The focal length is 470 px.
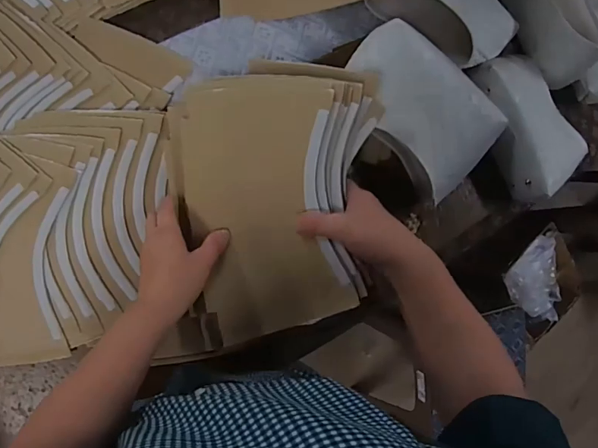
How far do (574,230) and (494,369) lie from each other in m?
1.102

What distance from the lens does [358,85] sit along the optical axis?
18.41 inches

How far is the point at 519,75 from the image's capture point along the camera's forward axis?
0.566 metres

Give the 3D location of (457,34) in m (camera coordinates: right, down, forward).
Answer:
(0.241, -0.280, 0.622)

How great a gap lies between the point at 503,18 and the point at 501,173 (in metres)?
0.219

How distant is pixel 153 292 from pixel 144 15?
1.182 feet

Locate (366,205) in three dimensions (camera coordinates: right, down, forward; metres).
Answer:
(0.069, -0.019, 0.471)

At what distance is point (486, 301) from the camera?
3.504 ft

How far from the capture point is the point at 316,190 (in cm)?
47.7

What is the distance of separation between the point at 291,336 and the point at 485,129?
0.345 m

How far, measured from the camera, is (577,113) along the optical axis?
26.73 inches

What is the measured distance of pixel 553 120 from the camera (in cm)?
57.9

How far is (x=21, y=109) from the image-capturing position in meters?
0.482

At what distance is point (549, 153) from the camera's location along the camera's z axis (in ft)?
1.862

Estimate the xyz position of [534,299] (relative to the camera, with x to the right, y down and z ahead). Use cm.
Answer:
(62.6, 18.9, 110.2)

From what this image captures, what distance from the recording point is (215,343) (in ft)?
1.594

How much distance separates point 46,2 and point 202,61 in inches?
9.06
